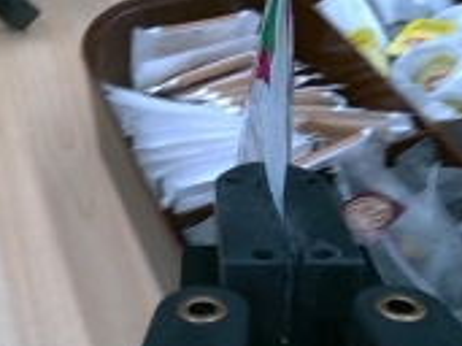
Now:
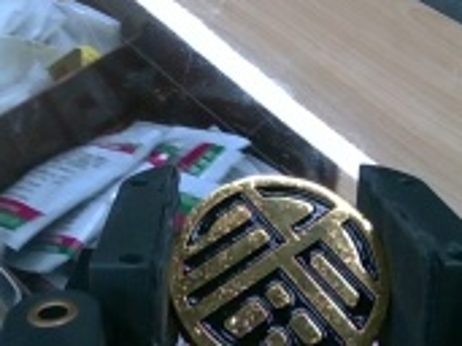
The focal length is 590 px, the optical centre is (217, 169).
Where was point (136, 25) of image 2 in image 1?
out of view
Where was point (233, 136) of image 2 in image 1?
out of view
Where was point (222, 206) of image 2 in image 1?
moved
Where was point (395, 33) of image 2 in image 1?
out of view
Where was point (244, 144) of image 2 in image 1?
out of view
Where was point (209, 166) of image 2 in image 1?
out of view
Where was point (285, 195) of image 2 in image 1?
moved
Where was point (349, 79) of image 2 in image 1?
out of view
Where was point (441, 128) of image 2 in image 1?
out of view
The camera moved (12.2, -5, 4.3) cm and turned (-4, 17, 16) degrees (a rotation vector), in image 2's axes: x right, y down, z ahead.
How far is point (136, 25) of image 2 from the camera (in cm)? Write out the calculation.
In image 1: out of view, so can't triangulate
Estimated depth ≈ 29.0 cm
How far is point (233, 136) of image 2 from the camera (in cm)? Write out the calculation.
In image 1: out of view, so can't triangulate
Estimated depth ≈ 26.0 cm
